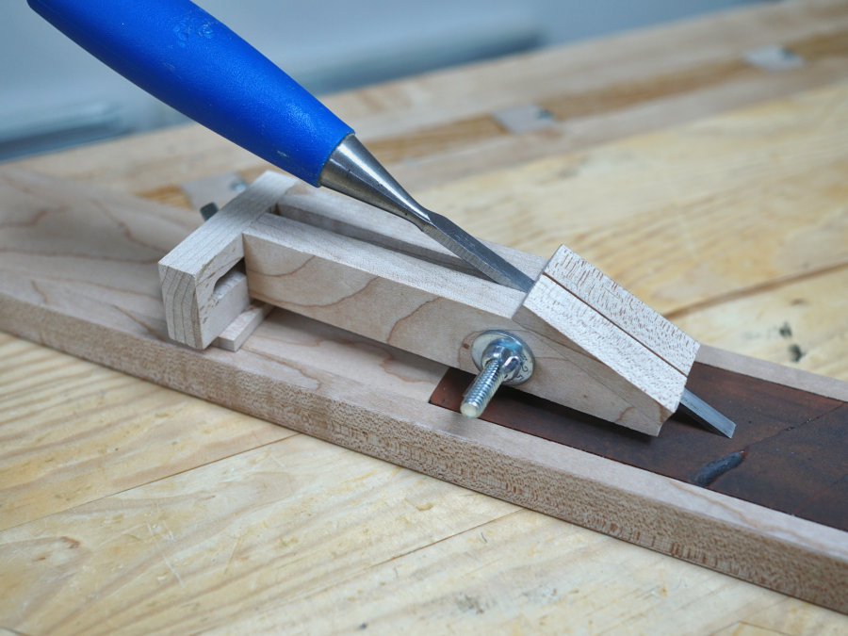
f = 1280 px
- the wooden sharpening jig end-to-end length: 7.4 inches
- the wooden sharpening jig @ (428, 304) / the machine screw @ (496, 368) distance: 1.2 inches
